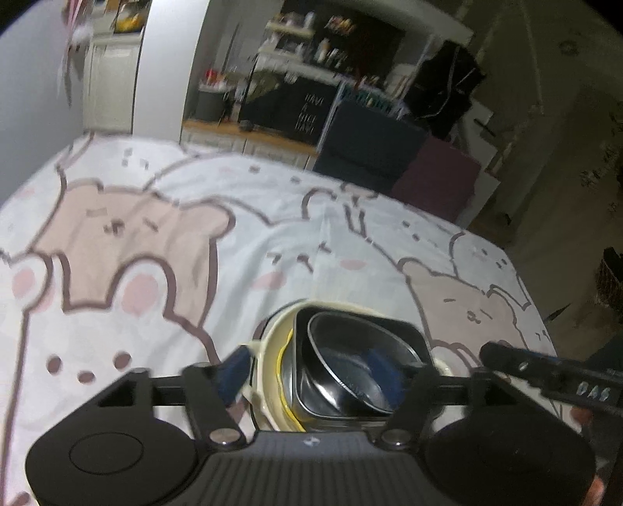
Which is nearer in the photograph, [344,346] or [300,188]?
[344,346]

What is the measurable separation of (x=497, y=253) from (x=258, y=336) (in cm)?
72.8

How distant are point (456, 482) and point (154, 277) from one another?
356mm

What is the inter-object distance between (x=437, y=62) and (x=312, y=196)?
1744 mm

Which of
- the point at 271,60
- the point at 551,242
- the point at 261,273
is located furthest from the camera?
the point at 551,242

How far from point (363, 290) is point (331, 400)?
9.71 inches

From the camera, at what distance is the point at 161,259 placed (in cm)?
33.9

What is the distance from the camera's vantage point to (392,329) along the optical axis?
266mm

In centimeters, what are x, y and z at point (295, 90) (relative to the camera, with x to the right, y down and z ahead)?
(-10.7, -133.9, 168.8)

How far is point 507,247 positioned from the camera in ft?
8.72

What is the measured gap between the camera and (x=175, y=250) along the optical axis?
356 mm

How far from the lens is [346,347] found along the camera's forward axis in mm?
261

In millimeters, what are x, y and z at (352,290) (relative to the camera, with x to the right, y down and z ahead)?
(60, 9, 417)

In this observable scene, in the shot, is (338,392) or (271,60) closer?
(338,392)

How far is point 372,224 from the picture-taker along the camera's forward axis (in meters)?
0.56

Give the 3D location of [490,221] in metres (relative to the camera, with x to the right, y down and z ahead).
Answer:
(1.867, -0.657, 2.568)

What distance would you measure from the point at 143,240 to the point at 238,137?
184.7 cm

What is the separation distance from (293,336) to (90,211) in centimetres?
37.6

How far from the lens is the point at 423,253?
0.56 m

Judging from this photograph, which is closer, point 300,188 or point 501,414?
point 501,414

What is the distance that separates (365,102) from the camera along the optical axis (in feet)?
5.58

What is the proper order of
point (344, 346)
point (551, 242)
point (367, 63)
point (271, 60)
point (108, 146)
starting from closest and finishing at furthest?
1. point (344, 346)
2. point (108, 146)
3. point (271, 60)
4. point (367, 63)
5. point (551, 242)

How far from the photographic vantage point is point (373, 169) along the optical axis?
1204 mm
